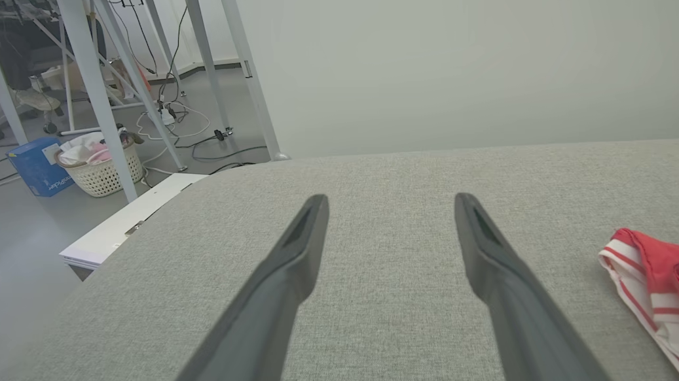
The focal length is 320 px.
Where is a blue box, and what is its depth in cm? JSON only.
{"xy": [45, 176], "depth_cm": 123.5}
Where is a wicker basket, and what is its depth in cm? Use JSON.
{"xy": [94, 176], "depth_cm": 114.4}
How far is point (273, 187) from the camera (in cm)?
39.6
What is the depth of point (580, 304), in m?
0.212
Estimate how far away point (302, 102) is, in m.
0.673
